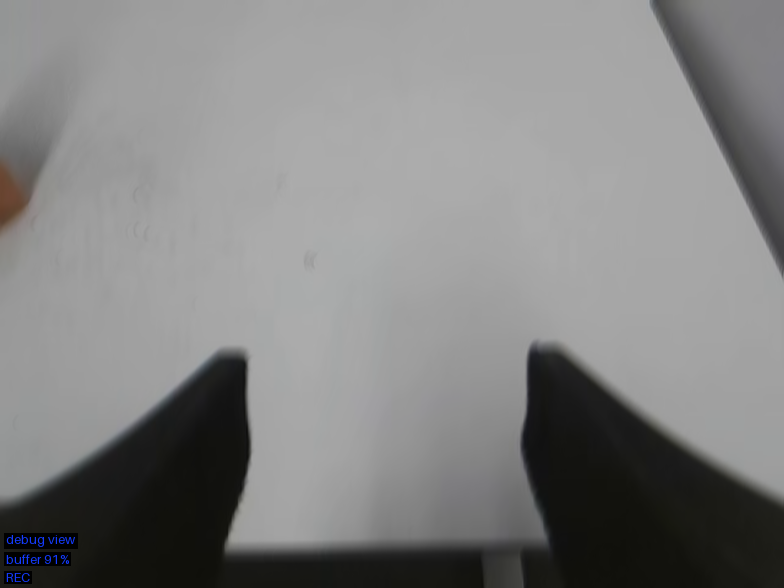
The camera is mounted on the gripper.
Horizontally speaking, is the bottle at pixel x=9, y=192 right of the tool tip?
No
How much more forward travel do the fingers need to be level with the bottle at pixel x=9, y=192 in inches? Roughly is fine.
13 inches
